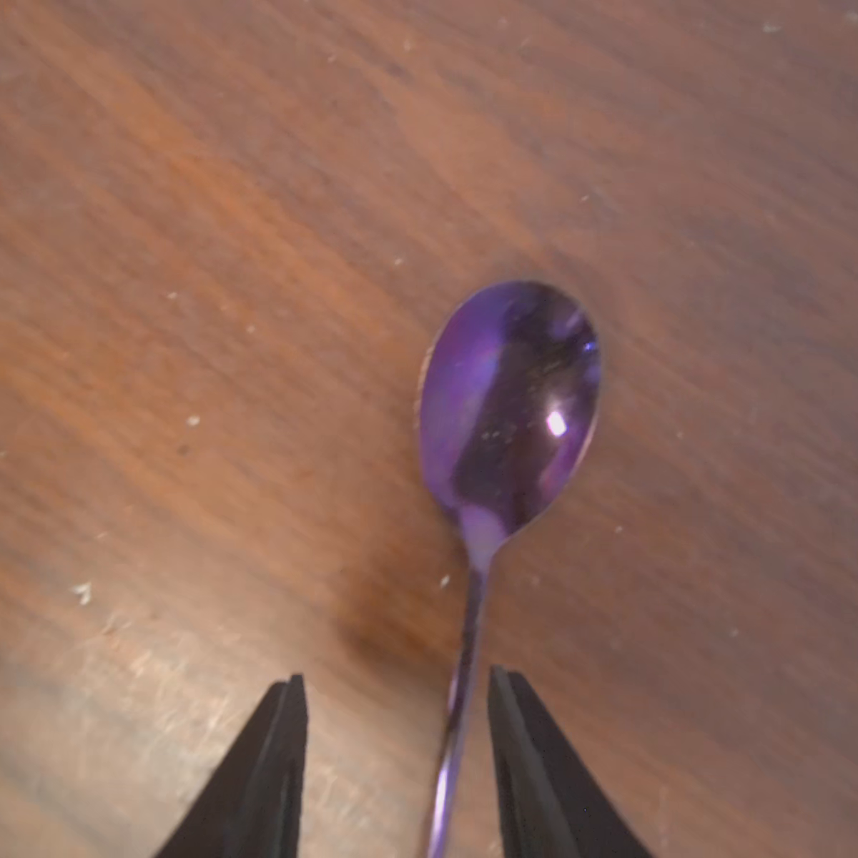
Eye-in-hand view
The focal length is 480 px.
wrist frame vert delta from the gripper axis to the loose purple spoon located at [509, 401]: up by 46 millimeters
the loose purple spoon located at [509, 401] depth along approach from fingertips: 34 millimeters
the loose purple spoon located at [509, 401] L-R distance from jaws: right by 30 millimeters
